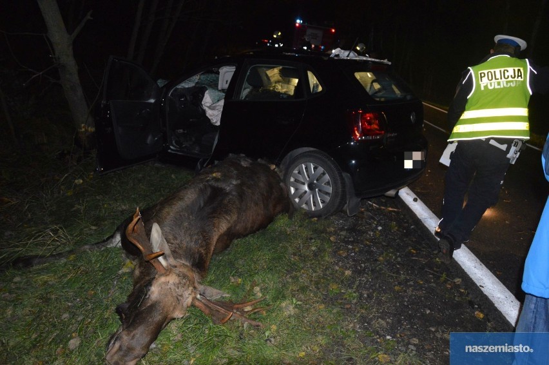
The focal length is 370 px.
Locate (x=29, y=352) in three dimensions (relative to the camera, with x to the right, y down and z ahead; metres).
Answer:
(-1.80, 1.25, 2.77)

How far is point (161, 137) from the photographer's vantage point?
18.3 ft

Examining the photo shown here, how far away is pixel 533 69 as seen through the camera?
12.1ft

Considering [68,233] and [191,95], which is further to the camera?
[191,95]

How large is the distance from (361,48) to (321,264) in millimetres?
3369

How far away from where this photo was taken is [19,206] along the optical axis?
4.78 metres

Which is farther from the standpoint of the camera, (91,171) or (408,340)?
(91,171)

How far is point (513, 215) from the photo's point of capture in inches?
201

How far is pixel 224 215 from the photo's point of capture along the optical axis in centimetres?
356

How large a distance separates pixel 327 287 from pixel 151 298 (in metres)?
1.71

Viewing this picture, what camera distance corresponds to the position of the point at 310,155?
4527mm

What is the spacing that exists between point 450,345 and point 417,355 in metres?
0.33

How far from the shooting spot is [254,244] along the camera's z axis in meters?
4.09

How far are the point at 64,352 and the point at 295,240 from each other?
238 cm

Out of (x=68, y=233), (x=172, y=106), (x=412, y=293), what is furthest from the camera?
(x=172, y=106)

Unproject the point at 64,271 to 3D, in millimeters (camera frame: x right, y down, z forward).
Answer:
(-1992, 839, 3549)

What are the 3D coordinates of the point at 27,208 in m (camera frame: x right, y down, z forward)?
(-3.14, 0.33, 4.76)

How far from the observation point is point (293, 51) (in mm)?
5246

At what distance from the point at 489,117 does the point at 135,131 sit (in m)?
4.34

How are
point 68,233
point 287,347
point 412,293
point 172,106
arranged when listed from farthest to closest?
point 172,106 → point 68,233 → point 412,293 → point 287,347

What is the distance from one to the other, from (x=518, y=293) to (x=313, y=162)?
244 cm

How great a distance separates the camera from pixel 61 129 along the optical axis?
7.98 m
